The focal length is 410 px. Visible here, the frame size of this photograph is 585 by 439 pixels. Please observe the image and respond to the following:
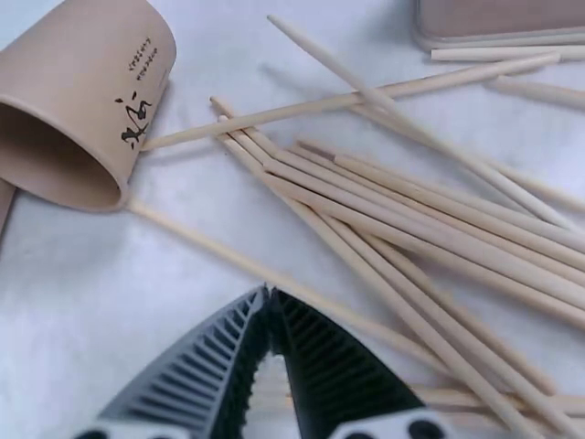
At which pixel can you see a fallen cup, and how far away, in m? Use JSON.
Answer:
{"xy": [78, 101], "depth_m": 0.147}

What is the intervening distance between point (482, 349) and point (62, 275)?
178mm

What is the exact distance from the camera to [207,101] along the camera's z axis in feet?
0.71

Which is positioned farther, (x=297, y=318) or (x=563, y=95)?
(x=563, y=95)

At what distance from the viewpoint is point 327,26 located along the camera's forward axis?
0.715 feet

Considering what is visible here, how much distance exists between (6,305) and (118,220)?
6.3cm

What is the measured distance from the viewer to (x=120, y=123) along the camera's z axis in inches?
6.36

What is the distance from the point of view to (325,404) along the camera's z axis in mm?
82

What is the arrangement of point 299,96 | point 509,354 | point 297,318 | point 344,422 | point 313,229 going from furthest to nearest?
point 299,96 → point 313,229 → point 509,354 → point 297,318 → point 344,422

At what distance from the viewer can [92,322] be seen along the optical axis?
0.587 ft

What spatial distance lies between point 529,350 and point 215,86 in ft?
0.61

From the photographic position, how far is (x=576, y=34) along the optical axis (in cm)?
18.1

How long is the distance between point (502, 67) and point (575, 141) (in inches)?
1.78

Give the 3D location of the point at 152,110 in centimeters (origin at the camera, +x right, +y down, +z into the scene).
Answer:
(-6.3, -5.0, 18.6)

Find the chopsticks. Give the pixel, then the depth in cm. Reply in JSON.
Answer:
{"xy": [411, 220], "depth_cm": 16.3}

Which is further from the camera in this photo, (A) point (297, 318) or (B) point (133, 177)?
(B) point (133, 177)

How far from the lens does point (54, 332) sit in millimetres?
181

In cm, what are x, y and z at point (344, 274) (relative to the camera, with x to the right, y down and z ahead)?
(2.1, 2.2, 16.5)

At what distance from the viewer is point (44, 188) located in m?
0.20
